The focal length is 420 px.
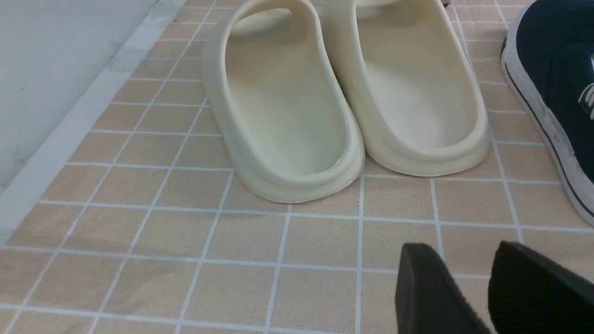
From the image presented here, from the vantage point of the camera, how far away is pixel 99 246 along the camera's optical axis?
276 millimetres

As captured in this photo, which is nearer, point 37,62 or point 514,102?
point 514,102

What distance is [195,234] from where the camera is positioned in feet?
0.910

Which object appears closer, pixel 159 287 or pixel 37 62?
pixel 159 287

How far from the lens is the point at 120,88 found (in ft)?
1.351

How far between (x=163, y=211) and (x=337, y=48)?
0.194 m

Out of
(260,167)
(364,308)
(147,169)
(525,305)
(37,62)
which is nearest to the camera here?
(525,305)

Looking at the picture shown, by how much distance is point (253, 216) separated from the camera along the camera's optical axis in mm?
284

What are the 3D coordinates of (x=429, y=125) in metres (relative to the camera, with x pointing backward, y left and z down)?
(-0.310, -0.096, -0.035)

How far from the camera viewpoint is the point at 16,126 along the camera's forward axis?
408 mm

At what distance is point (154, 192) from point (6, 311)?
4.45 inches

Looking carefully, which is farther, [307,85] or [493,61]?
[493,61]

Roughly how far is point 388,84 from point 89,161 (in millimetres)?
251

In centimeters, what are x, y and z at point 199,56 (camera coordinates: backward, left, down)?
(-44.6, 10.6, -12.3)

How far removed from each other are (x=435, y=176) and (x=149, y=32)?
0.377 m

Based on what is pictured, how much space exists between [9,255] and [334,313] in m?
0.216

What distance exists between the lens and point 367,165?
0.310 m

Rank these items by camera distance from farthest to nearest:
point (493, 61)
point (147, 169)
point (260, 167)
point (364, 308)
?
point (493, 61) → point (147, 169) → point (260, 167) → point (364, 308)

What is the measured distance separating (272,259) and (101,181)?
0.508 feet

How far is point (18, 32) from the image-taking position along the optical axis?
1.842 feet

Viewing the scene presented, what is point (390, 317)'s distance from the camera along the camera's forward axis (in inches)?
8.97

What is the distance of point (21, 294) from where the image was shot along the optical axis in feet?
0.832

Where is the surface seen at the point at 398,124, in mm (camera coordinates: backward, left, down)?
(-309, -73, -35)
